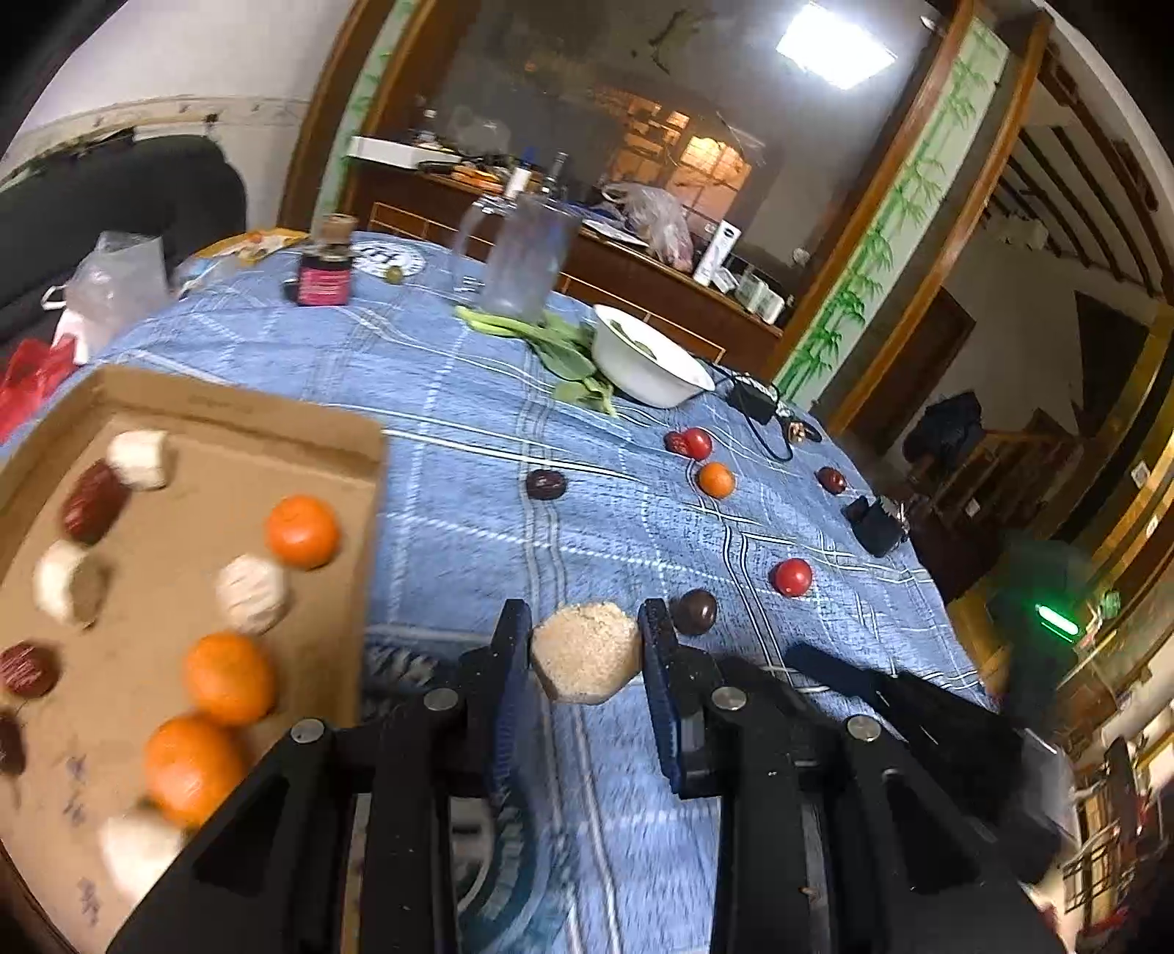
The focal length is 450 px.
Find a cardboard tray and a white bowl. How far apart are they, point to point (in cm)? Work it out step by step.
Cardboard tray: pixel (250, 448), depth ≈ 19.6 cm
White bowl: pixel (666, 379), depth ≈ 41.6 cm
Offset across the image ≈ 27.3 cm
Depth offset = 41.6 - 19.6 = 22.0 cm
Total distance = √(offset across the image² + depth offset²) = √(27.3² + 22.0²) = 35.1 cm
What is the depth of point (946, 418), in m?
2.31
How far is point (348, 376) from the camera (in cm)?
28.0
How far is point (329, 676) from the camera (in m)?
0.15
